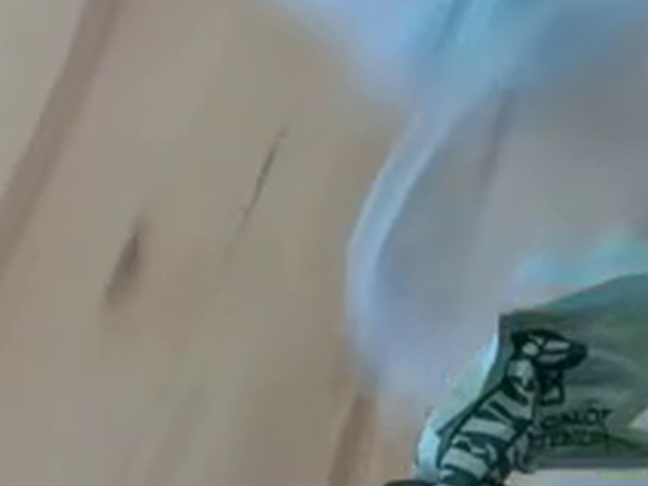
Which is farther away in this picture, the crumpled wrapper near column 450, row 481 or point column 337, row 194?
point column 337, row 194
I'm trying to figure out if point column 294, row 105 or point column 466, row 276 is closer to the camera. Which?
point column 466, row 276
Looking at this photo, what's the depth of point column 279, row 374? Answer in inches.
8.5 in
